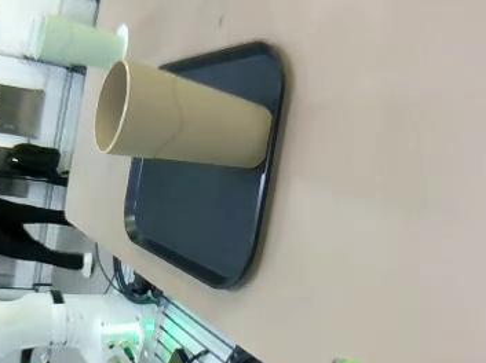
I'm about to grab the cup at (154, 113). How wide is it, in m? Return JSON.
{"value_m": 0.072}
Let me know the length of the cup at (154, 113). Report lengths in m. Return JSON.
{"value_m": 0.164}
